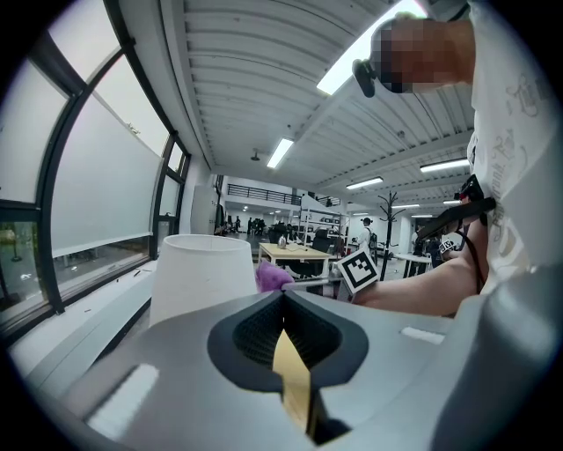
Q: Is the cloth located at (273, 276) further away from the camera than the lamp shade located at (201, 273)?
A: Yes.
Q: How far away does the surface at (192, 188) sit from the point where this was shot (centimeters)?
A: 258.8
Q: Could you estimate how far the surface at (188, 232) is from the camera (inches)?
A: 101.1
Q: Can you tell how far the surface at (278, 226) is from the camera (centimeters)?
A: 271.5
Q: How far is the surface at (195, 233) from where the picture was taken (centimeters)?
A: 262.1
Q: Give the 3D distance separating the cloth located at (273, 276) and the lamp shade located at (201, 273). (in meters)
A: 0.169
